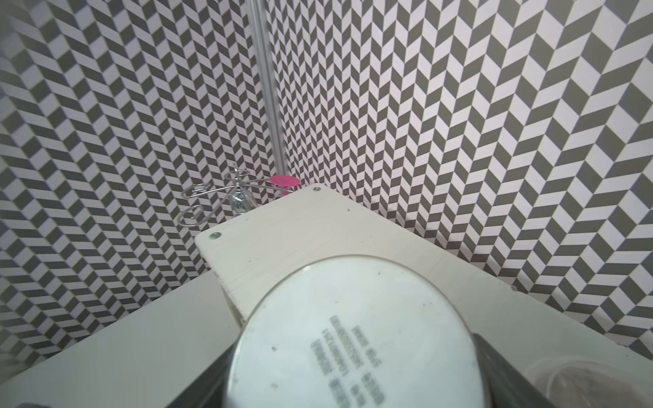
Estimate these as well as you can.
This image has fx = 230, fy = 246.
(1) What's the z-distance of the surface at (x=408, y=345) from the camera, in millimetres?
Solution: It's roughly 69 millimetres from the lens.
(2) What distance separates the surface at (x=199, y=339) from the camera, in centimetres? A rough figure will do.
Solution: It's about 52 centimetres away.
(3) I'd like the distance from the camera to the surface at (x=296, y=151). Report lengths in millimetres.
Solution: Around 699 millimetres.
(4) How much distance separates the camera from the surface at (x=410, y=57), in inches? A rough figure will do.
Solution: 15 inches from the camera.
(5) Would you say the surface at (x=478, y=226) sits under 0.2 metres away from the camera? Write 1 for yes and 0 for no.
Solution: 0
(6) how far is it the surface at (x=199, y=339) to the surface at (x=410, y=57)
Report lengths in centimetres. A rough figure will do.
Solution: Close to 69 centimetres.
